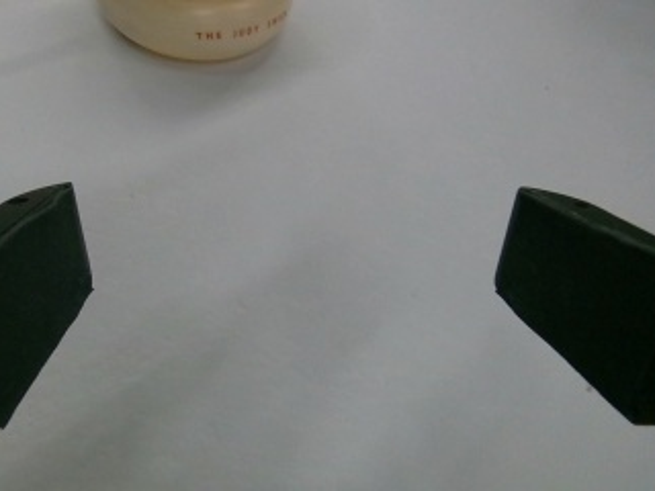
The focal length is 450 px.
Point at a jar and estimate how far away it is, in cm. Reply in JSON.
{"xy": [195, 25], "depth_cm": 20.0}
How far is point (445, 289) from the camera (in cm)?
17.9
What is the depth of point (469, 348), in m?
0.167
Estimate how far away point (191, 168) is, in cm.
19.0
